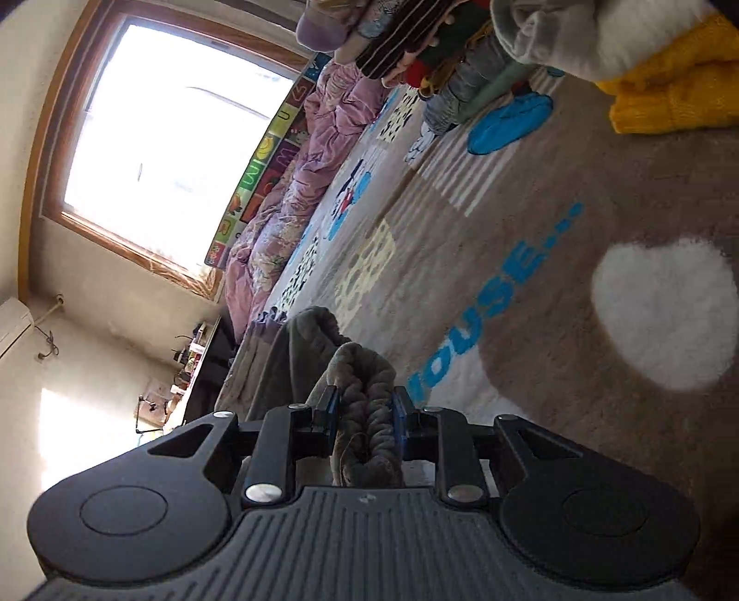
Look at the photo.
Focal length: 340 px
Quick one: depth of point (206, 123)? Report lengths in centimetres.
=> Approximately 152 cm
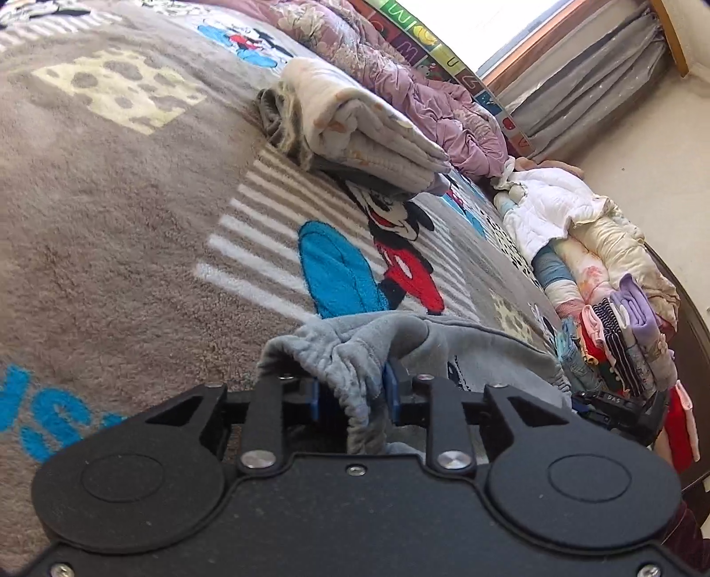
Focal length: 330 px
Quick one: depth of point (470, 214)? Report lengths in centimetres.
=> Approximately 76 cm
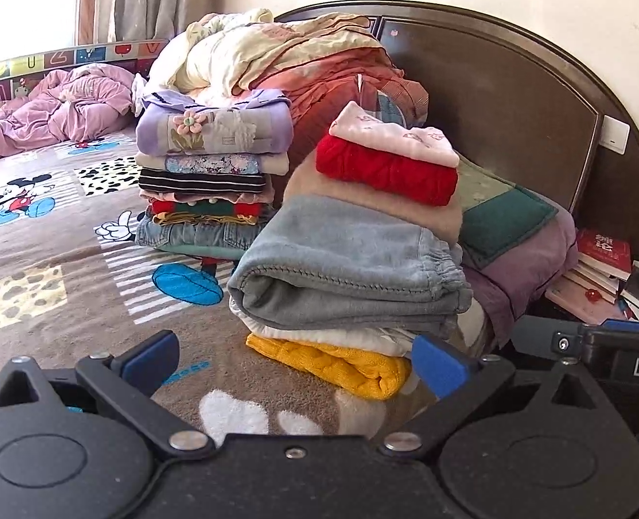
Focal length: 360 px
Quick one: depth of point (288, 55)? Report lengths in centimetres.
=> Approximately 72 cm
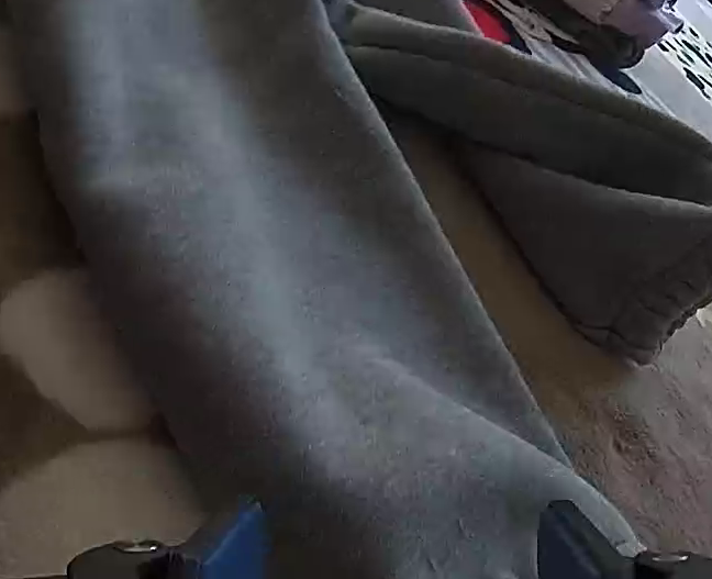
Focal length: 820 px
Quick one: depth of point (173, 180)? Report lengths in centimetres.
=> Approximately 23 cm
